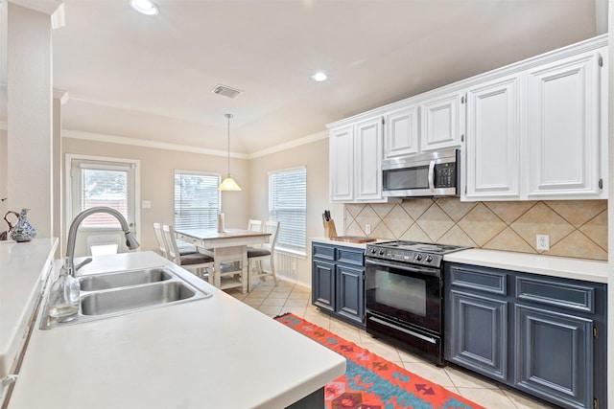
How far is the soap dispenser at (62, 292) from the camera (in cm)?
102.7
